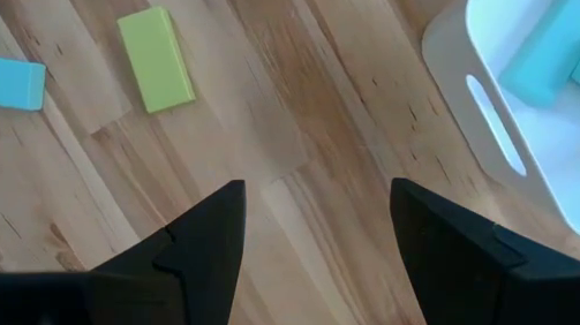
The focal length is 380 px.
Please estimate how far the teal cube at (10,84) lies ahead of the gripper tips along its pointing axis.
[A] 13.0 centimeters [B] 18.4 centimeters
[A] 13.0 centimeters
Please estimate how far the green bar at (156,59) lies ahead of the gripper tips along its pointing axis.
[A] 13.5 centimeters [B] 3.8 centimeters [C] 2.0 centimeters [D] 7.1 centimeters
[A] 13.5 centimeters
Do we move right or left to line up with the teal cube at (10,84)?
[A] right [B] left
[B] left
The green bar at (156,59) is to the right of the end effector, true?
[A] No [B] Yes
[A] No
